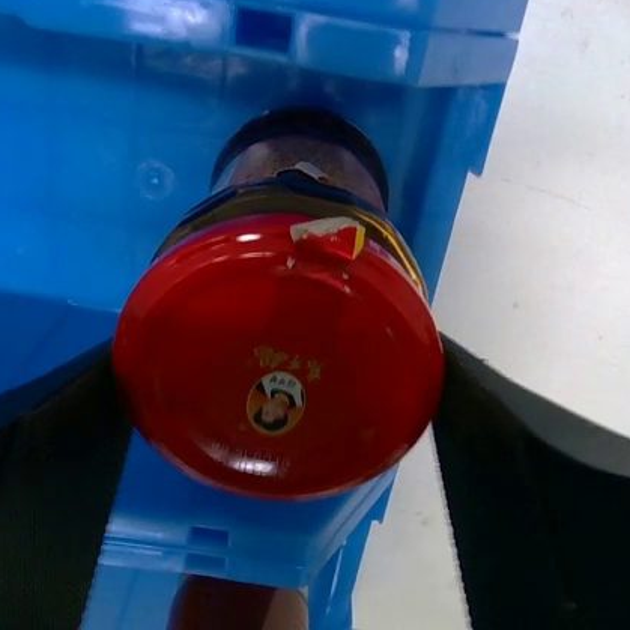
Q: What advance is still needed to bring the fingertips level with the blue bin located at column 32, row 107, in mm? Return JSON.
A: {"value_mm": 114}
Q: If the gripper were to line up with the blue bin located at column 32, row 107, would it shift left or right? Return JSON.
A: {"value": "left"}
